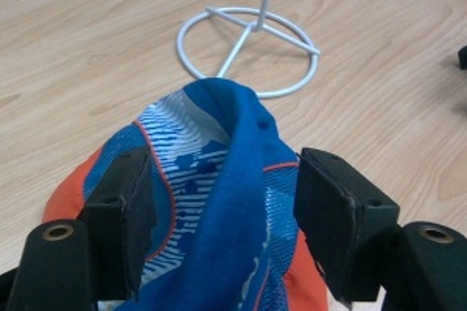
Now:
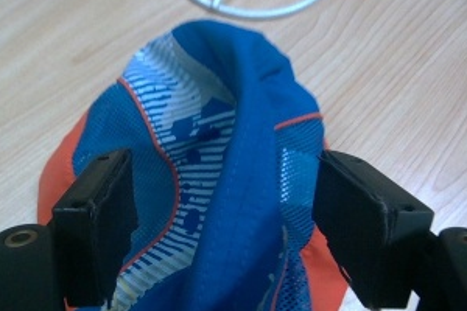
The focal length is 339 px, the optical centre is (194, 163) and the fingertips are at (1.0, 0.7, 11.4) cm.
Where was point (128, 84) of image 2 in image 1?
[141, 125]
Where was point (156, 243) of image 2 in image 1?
[151, 259]
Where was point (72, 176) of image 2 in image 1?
[81, 197]
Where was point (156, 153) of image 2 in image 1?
[160, 179]
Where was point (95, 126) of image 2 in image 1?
[107, 158]
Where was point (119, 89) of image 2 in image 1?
[133, 128]
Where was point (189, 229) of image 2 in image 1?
[181, 249]
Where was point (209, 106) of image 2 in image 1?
[208, 146]
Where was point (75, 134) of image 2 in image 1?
[88, 163]
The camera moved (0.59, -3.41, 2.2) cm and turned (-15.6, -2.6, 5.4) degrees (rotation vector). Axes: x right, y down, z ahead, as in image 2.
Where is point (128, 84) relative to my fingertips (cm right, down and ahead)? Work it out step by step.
Same point in image 1: (141, 125)
Lens distortion: small
With the camera's turn undone = (141, 125) rotated by (15.6, 2.6, -5.4) degrees = (146, 32)
Shift in y = 32 − 84 = -52 px
Pixels from centre = 32 − 163 = -131 px
Depth = (focal length × move down − pixels from centre × move ahead) / shift = (339 × (-3.41) − (-131) × 2.2) / (-52) = (-1155.99 − (-288.2)) / (-52) = -867.79 / (-52) = 16.7 cm
Right of the camera = (x − centre x) × depth / focal length = (128 − 194) × 16.7 / 339 = -3.3 cm
Down from the camera = (y − centre y) × depth / focal length = (84 − 163) × 16.7 / 339 = -3.9 cm
Offset = (right, down, depth) − fingertips = (-3.3, -3.9, 16.7) − (1.0, 0.7, 11.4) = (-4.3, -4.6, 5.3) cm
Between the fingers? no
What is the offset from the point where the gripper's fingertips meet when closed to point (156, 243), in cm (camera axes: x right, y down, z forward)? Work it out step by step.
Same point in image 1: (151, 259)
Lens distortion: small
With the camera's turn undone = (151, 259) rotated by (15.6, 2.6, -5.4) degrees = (173, 167)
Shift in y = 167 − 243 = -76 px
Pixels from centre = 167 − 163 = 4 px
Depth = (focal length × move down − pixels from centre × move ahead) / shift = (339 × (-3.41) − 4 × 2.2) / (-76) = (-1155.99 − 8.8) / (-76) = -1164.79 / (-76) = 15.3 cm
Right of the camera = (x − centre x) × depth / focal length = (156 − 194) × 15.3 / 339 = -1.7 cm
Down from the camera = (y − centre y) × depth / focal length = (243 − 163) × 15.3 / 339 = 3.6 cm
Offset = (right, down, depth) − fingertips = (-1.7, 3.6, 15.3) − (1.0, 0.7, 11.4) = (-2.7, 2.9, 3.9) cm
Between the fingers? no
